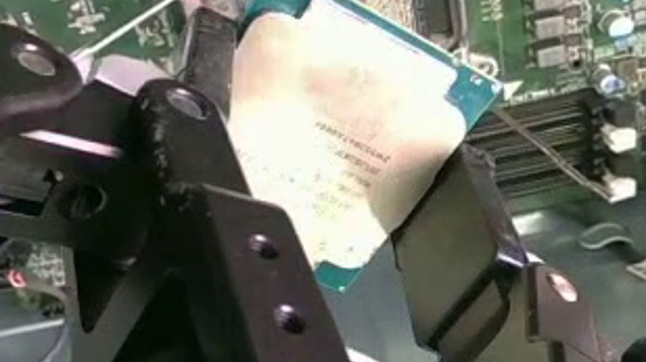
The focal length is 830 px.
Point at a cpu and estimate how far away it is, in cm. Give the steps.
Position in the image: (345, 139)
Edges: (239, 45), (423, 191)
Apparent span = √((423 − 239)² + (191 − 45)²) = 235 px
Physical span ≈ 4.2 cm
Depth = focal length × physical span / apparent span = 830 × 4.2 / 235 = 14.8 cm
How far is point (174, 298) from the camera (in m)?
0.09
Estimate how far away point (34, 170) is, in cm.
10.2
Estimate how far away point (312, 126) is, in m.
0.14
